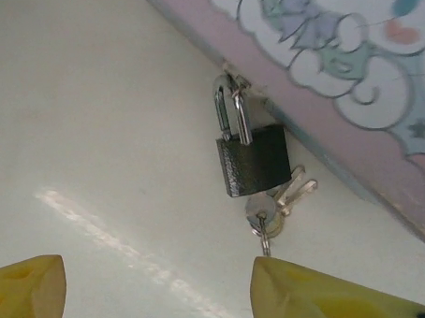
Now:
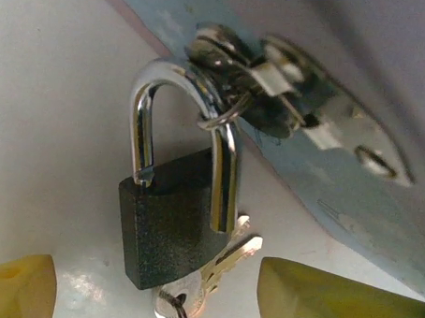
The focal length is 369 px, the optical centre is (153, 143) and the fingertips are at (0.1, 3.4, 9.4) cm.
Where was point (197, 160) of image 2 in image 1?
[259, 130]
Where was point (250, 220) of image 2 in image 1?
[305, 170]
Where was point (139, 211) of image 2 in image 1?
[225, 151]
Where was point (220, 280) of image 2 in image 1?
[292, 209]
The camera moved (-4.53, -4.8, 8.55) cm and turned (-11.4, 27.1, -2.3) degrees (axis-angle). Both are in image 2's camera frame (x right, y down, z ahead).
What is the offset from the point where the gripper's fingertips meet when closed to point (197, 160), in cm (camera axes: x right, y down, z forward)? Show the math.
Match in image 1: (259, 130)
Lens distortion: small
Without the rotation = (259, 130) rotated by (11.4, -27.1, 2.3) degrees = (83, 55)
Disparity in x = 83 − 197 = -114 px
Pixels from centre = 83 − 153 = -70 px
Depth = (focal length × move right − pixels from centre × move ahead) / disparity = (369 × (-4.53) − (-70) × 8.55) / (-114) = (-1671.57 − (-598.5)) / (-114) = -1073.07 / (-114) = 9.4 cm
Right of the camera = (x − centre x) × depth / focal length = (197 − 153) × 9.4 / 369 = 1.1 cm
Down from the camera = (y − centre y) × depth / focal length = (160 − 143) × 9.4 / 369 = 0.4 cm
From the fingertips = (right, down, depth) − fingertips = (1.1, 0.4, 9.4) − (0.1, 3.4, 9.4) = (1.0, -3.0, 0.0) cm
If I closed now, would that point be between the fingertips? no
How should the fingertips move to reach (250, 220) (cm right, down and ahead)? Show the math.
Match in image 1: (305, 170)
Lens distortion: small
Without the rotation = (305, 170) rotated by (11.4, -27.1, 2.3) degrees = (123, 98)
Disparity in x = 123 − 250 = -127 px
Pixels from centre = 123 − 153 = -30 px
Depth = (focal length × move right − pixels from centre × move ahead) / disparity = (369 × (-4.53) − (-30) × 8.55) / (-127) = (-1671.57 − (-256.5)) / (-127) = -1415.07 / (-127) = 11.1 cm
Right of the camera = (x − centre x) × depth / focal length = (250 − 153) × 11.1 / 369 = 2.9 cm
Down from the camera = (y − centre y) × depth / focal length = (220 − 143) × 11.1 / 369 = 2.3 cm
From the fingertips = (right, down, depth) − fingertips = (2.9, 2.3, 11.1) − (0.1, 3.4, 9.4) = (2.8, -1.1, 1.7) cm
If I closed now, would that point be between the fingertips? no
